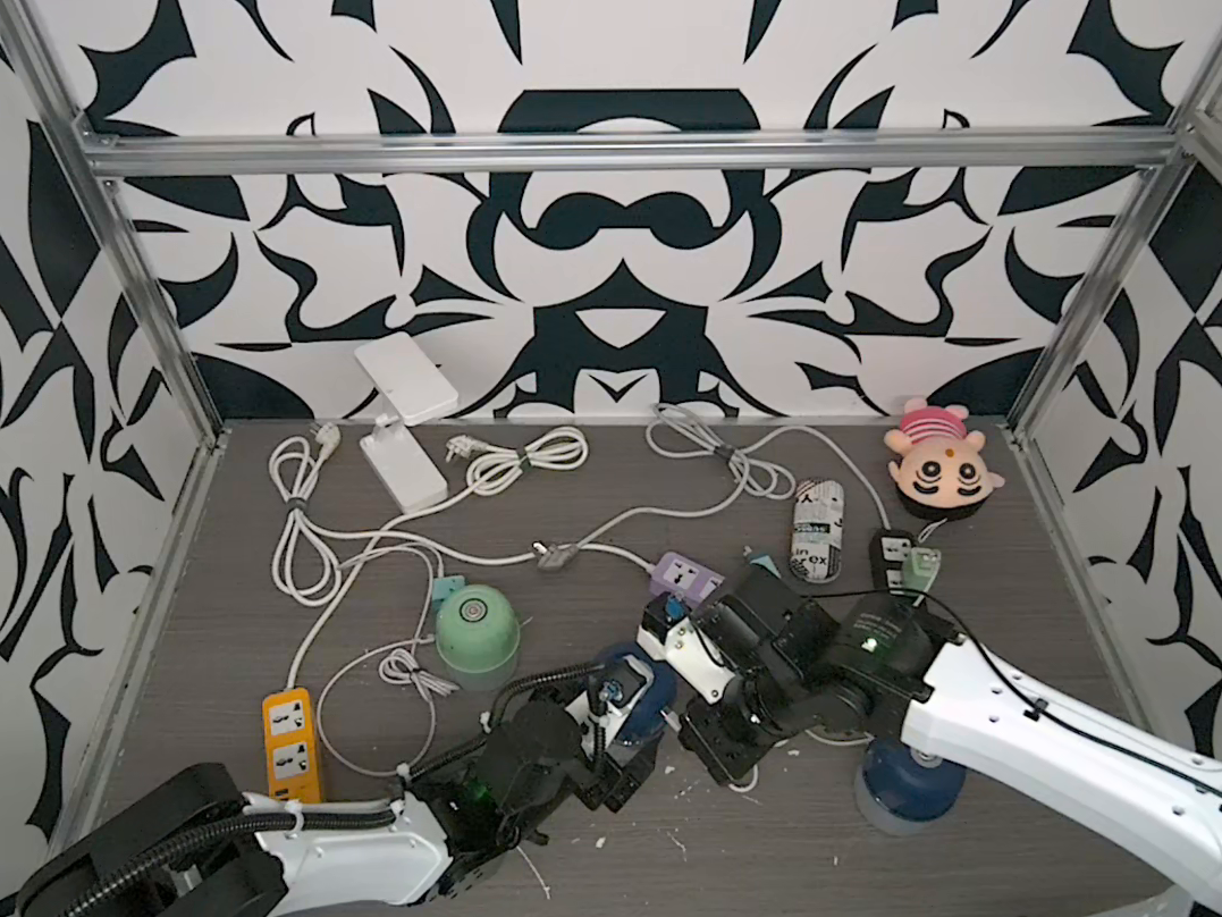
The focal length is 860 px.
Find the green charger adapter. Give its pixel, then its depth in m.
(918, 566), 0.981 m
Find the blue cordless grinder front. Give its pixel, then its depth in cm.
(902, 789), 80.2 cm
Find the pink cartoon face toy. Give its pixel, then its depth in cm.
(938, 468), 106.5 cm
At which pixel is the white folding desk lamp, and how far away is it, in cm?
(412, 392), 91.0 cm
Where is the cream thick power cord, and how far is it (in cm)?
(554, 555), 104.9 cm
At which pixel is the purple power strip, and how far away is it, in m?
(668, 565), 1.044 m
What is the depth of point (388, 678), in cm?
96.4
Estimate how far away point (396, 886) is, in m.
0.58
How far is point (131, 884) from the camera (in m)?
0.41
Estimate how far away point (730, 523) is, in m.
1.11
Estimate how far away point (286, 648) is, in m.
0.99
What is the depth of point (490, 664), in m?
0.91
